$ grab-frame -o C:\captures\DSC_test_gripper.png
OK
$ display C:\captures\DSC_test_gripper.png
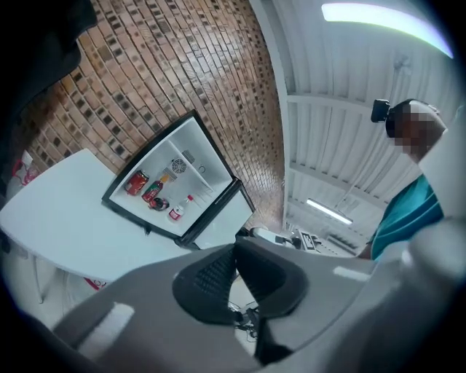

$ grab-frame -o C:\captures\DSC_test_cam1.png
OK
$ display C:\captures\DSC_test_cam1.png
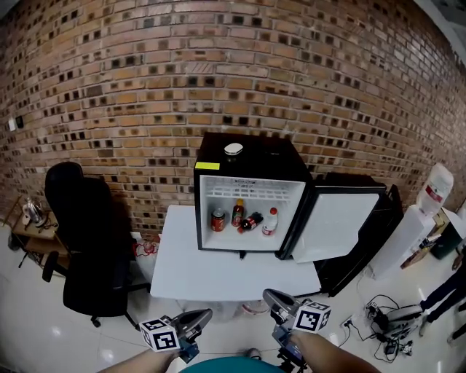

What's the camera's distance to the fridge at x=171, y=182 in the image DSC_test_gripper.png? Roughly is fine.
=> The depth is 55 centimeters.
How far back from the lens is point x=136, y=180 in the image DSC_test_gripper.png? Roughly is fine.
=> I'd say 35 centimeters.
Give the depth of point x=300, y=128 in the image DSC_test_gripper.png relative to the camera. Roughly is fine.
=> Point x=300, y=128 in the image DSC_test_gripper.png sits about 160 centimeters away.
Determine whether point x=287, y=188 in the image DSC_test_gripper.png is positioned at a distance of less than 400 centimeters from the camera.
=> yes
